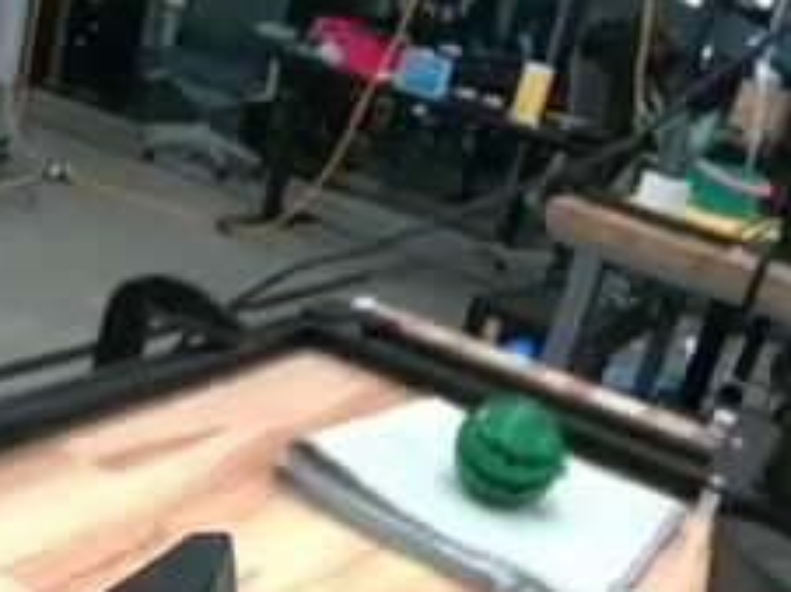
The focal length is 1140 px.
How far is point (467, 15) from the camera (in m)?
4.624
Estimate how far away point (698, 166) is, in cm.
231.0
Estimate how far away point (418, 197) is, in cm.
438.8
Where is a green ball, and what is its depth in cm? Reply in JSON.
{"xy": [509, 453], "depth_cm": 62.0}
